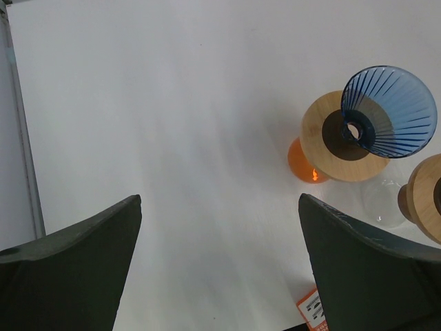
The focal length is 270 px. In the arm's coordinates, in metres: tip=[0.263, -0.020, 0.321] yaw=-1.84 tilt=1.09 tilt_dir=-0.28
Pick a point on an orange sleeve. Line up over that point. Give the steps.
Orange sleeve: pixel (311, 309)
Spot straight below the gripper: (220, 217)
Error right in the image ≈ 0.147 m
Error up in the image ≈ -0.149 m
Image right, in the arm's axes = (cos(yaw), sin(yaw)) = (cos(-1.84), sin(-1.84)) = (-0.266, -0.964)
Image up, in the arm's axes = (-sin(yaw), cos(yaw)) = (0.964, -0.266)
Move = error right · image right + error up · image up = 0.147 · (-0.266, -0.964) + (-0.149) · (0.964, -0.266) = (-0.183, -0.102) m
Target = tip + move = (0.263, -0.020) + (-0.183, -0.102) = (0.080, -0.122) m
Length of the move = √((-0.183)² + (-0.102)²) = 0.210 m
Lined up to begin with (within 0.02 m)? 0.210 ≥ 0.02, so no
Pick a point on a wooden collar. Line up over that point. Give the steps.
Wooden collar: pixel (426, 196)
Spot straight below the gripper: (220, 217)
Error right in the image ≈ 0.252 m
Error up in the image ≈ 0.017 m
Image right, in the arm's axes = (cos(yaw), sin(yaw)) = (cos(-1.84), sin(-1.84)) = (-0.266, -0.964)
Image up, in the arm's axes = (-sin(yaw), cos(yaw)) = (0.964, -0.266)
Move = error right · image right + error up · image up = 0.252 · (-0.266, -0.964) + 0.017 · (0.964, -0.266) = (-0.051, -0.247) m
Target = tip + move = (0.263, -0.020) + (-0.051, -0.247) = (0.212, -0.267) m
Length of the move = √((-0.051)² + (-0.247)²) = 0.252 m
Lined up to begin with (within 0.02 m)? 0.252 ≥ 0.02, so no
